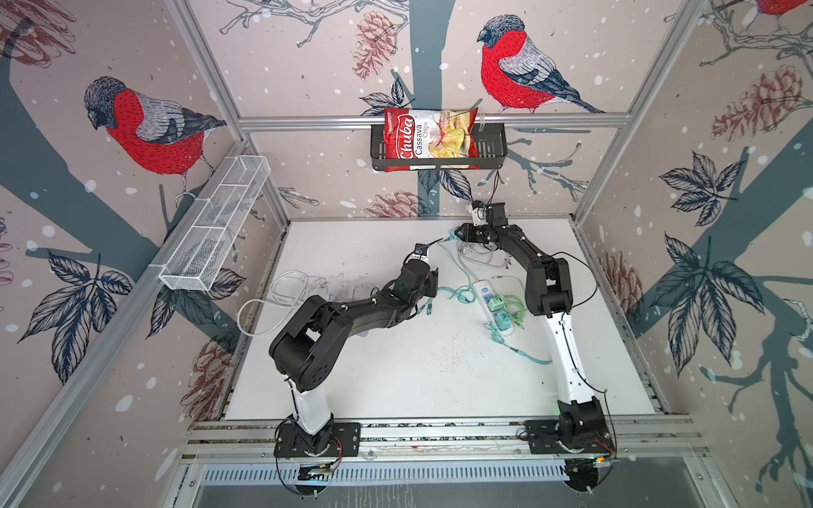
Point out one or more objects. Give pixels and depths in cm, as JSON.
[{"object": "red cassava chips bag", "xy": [408, 133], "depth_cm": 90.7}, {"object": "white wire mesh shelf", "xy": [215, 222], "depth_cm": 80.7}]
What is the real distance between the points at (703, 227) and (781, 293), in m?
0.20
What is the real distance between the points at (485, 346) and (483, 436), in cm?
22.7
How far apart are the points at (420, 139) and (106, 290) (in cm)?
78.7
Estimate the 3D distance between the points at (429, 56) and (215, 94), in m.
0.61
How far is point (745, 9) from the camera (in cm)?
63.1
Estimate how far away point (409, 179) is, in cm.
117.1
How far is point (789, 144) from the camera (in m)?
0.55
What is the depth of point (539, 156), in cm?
110.1
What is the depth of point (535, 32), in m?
0.82
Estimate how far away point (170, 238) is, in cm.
69.5
